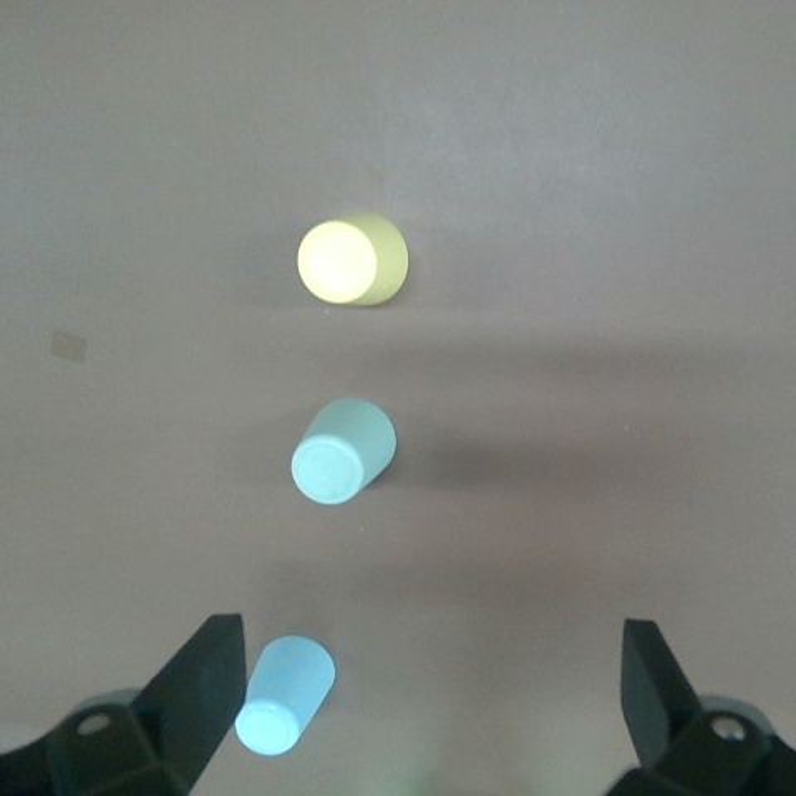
**How far is the yellow cup beyond where the jaws currently end, along the gripper axis? Round it. Answer in a sentence.**
I'd say 30 centimeters.

**what sideways move puts the gripper in line with the yellow cup? Round it. Tell me briefly.**
Just about 8 centimeters to the left.

**by how far is the yellow cup above or below the gripper axis in the wrist cam image
Round it. Tell me briefly.**
Estimate: 13 centimeters up.

